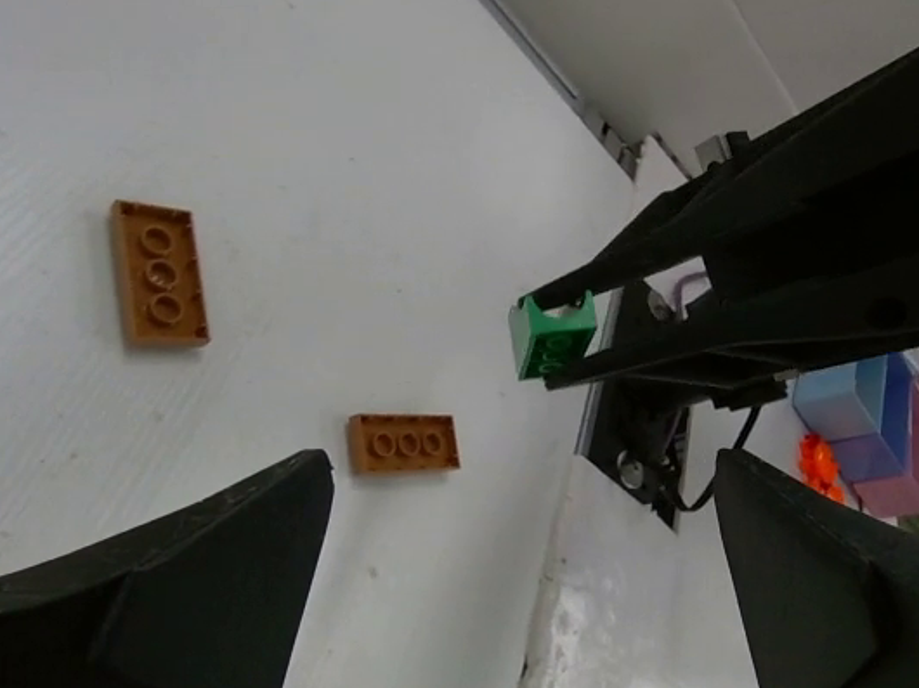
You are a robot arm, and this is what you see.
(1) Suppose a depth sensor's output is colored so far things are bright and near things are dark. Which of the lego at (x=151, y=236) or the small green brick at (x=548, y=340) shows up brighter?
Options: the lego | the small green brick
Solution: the lego
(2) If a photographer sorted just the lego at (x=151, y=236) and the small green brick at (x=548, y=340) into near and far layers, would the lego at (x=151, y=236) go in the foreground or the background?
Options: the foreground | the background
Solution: the background
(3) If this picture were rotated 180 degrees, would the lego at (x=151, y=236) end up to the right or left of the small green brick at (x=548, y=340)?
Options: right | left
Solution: right
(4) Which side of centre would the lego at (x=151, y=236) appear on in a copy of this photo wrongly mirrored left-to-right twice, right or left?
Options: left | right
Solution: left
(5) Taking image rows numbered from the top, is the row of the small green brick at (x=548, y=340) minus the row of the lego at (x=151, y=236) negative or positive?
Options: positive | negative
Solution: positive
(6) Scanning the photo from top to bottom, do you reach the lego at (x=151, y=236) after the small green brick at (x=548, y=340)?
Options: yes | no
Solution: no
